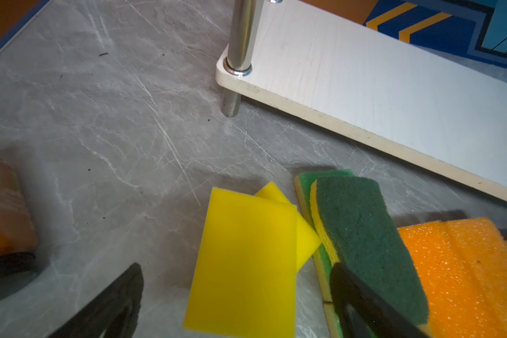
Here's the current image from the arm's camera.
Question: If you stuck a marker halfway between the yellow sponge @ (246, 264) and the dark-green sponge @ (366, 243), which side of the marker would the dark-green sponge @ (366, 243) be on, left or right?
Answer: right

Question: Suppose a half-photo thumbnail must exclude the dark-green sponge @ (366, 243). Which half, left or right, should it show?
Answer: left

